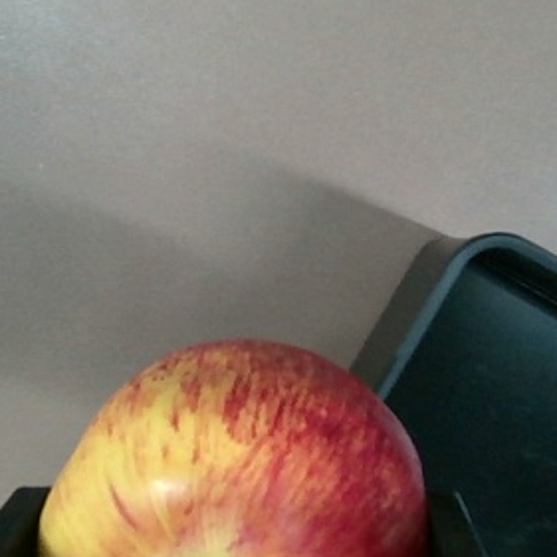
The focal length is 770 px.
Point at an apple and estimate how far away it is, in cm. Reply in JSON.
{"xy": [234, 518], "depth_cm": 12.0}
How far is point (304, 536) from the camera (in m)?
0.119
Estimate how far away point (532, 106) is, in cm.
29.0
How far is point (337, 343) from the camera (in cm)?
30.5
